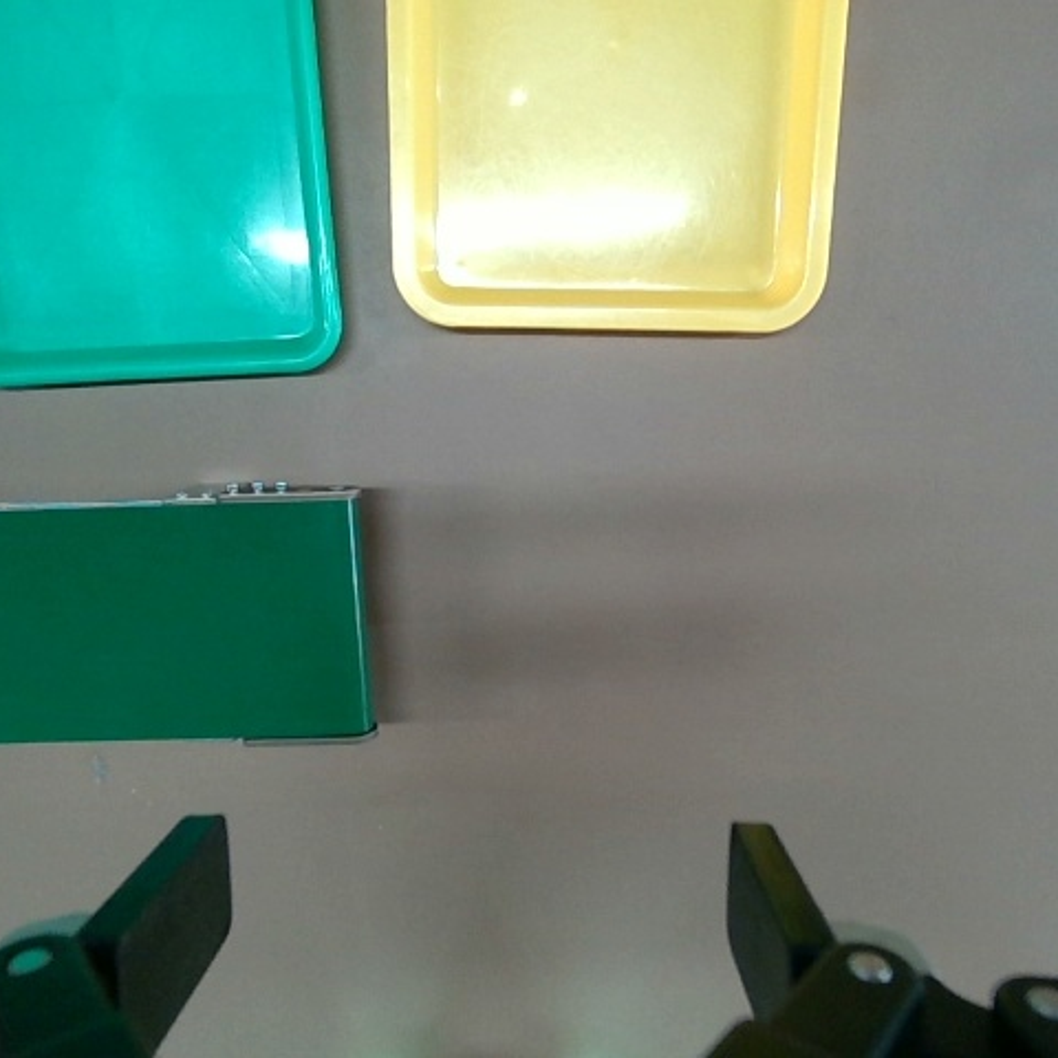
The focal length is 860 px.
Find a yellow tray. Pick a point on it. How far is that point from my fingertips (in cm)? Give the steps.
Where the fingertips would meet: pixel (487, 843), depth ≈ 16.4 cm
Yellow tray: pixel (613, 164), depth ≈ 52.6 cm
Ahead = object depth − fingertip depth = 52.6 − 16.4 = 36.2 cm
Right of the fingertips ≈ 5.4 cm
Down from the fingertips ≈ -28.8 cm
Distance = √(ahead² + right² + down²) = √(36.2² + 5.4² + (-28.8)²) = 46.6 cm
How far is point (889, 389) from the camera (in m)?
0.556
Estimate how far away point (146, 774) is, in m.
0.609
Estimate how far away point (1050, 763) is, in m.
0.614
